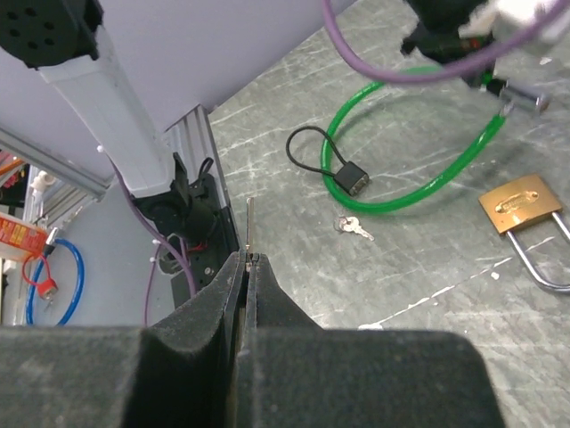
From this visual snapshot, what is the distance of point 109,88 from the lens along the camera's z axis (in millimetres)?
355

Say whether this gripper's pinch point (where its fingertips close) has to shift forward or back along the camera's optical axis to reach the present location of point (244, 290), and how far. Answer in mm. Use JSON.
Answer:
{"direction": "back", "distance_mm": 45}

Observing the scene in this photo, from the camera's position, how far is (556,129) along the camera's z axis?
16.19 inches

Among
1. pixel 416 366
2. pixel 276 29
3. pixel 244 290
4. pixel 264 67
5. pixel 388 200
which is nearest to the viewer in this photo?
pixel 416 366

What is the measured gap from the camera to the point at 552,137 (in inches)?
16.10

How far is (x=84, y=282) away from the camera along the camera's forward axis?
2.366 feet

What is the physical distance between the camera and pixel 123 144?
41.2cm

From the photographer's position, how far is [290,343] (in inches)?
1.29

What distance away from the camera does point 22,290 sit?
830mm

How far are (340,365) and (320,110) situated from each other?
0.595 metres

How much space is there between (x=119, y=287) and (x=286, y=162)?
362mm

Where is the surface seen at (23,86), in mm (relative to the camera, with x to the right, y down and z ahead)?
(-453, -222, 639)

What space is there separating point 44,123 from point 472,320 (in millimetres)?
760

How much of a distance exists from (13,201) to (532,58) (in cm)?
147.3

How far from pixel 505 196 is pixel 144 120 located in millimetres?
380

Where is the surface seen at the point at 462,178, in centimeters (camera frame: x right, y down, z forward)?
(19.7, -3.9, 43.9)

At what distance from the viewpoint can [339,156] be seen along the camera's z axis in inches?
20.98

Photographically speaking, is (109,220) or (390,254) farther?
(109,220)

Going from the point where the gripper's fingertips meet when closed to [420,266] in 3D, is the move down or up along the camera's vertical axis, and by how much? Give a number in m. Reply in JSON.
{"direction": "down", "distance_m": 0.038}

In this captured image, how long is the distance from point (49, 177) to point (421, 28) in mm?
989

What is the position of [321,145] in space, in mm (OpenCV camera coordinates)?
(52, -99, 567)

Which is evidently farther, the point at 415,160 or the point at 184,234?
the point at 184,234

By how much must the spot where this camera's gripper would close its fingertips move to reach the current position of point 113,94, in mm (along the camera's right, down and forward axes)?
(-151, -132, 213)

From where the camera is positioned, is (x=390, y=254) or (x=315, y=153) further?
(x=315, y=153)

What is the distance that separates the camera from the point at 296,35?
71.8 cm

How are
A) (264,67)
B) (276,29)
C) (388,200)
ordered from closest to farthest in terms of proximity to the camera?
(388,200)
(276,29)
(264,67)

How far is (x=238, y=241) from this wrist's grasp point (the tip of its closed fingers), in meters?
0.423
